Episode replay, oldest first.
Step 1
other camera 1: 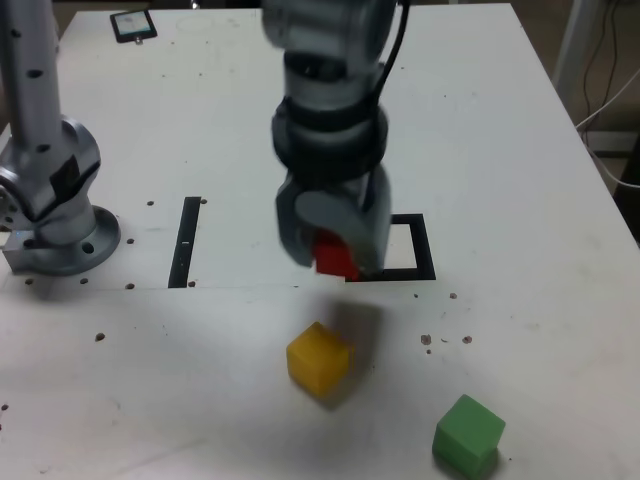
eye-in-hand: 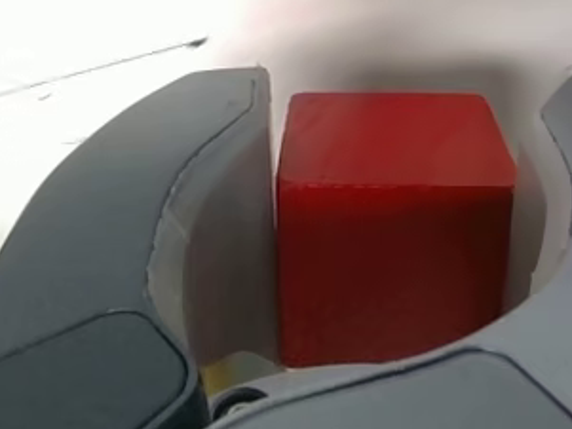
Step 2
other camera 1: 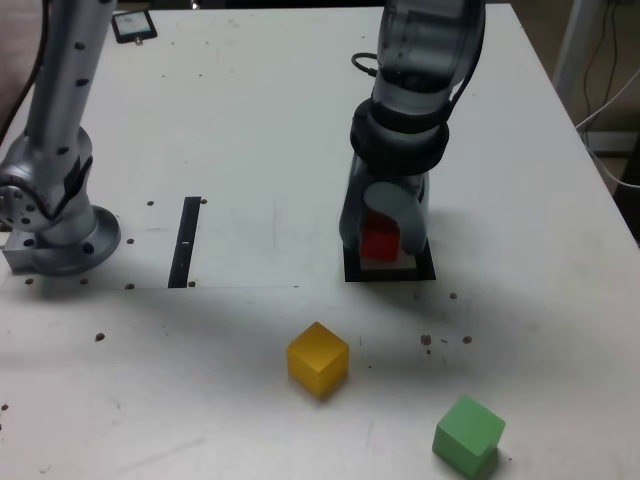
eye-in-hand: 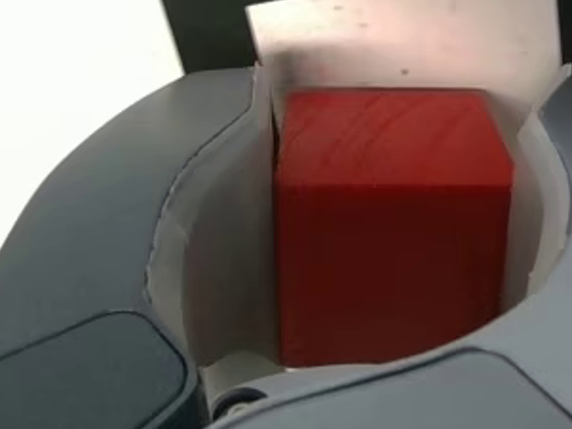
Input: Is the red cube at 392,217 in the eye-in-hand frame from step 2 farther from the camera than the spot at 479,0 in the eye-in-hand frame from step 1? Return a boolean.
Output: False
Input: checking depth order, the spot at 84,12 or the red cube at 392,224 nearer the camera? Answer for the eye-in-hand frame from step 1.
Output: The red cube at 392,224
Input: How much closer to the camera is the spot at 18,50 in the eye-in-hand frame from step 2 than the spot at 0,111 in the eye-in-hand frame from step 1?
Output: 58 millimetres
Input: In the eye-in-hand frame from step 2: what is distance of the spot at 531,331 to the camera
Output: 68 millimetres
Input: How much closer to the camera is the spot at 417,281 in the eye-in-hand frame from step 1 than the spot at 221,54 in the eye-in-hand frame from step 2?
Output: 35 millimetres
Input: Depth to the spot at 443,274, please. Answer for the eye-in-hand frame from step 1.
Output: 125 millimetres
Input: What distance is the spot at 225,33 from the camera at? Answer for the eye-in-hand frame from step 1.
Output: 210 millimetres
